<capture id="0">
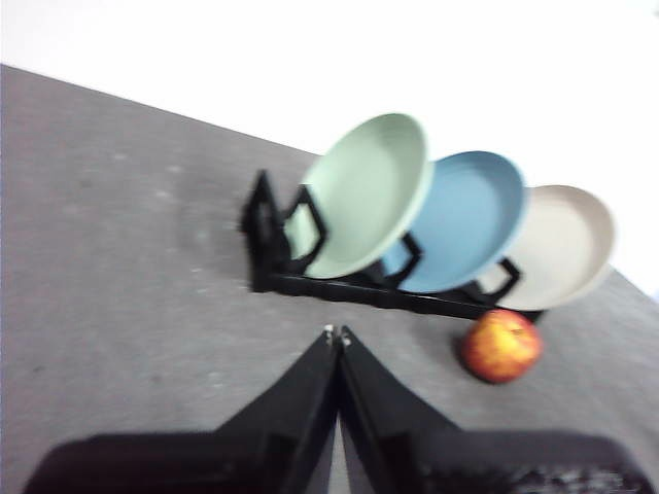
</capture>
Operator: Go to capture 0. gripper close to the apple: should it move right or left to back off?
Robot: left
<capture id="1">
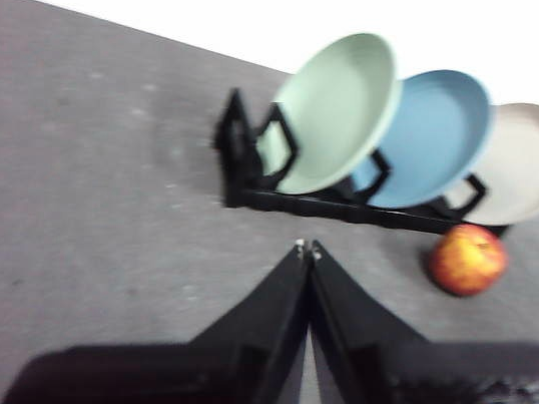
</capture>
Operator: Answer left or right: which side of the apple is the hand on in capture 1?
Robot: left
